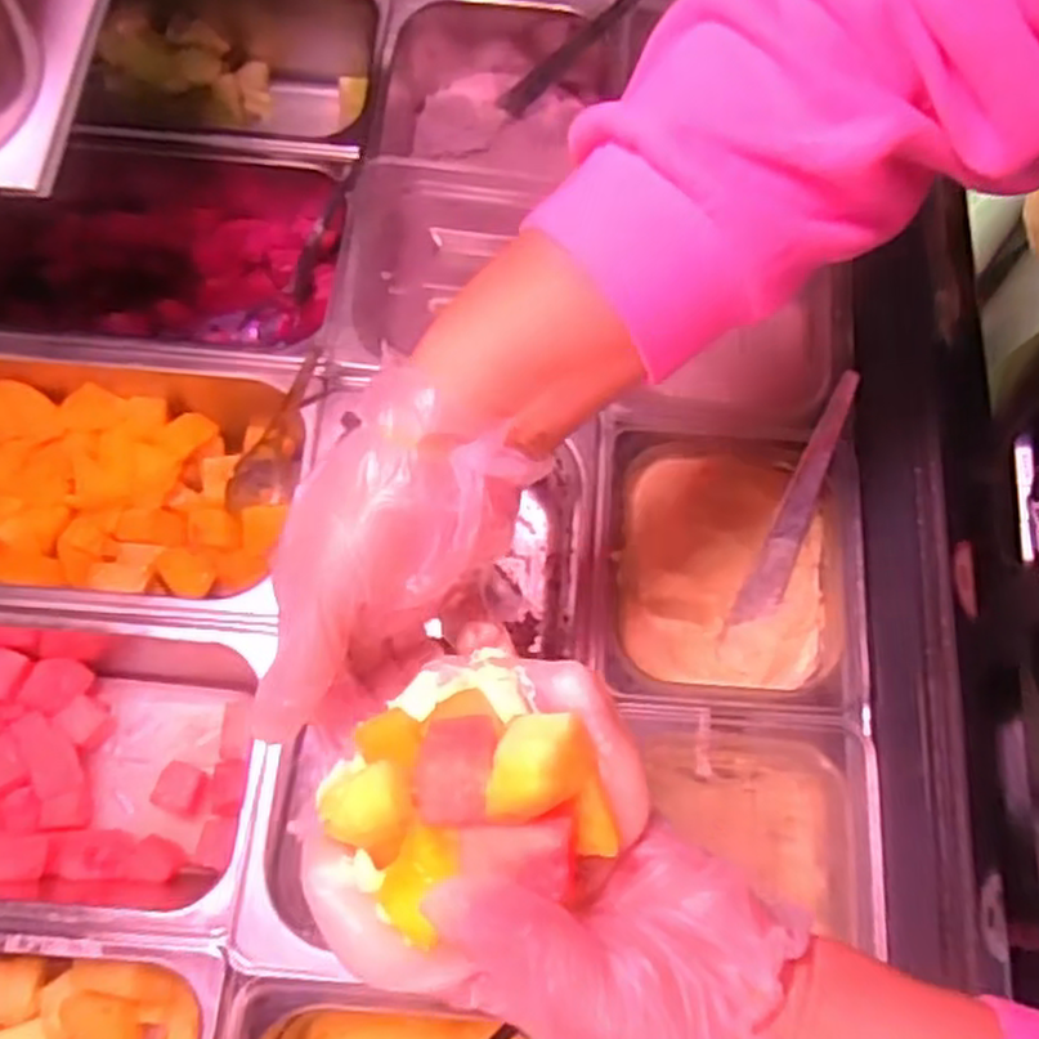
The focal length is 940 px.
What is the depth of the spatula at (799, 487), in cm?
57.7
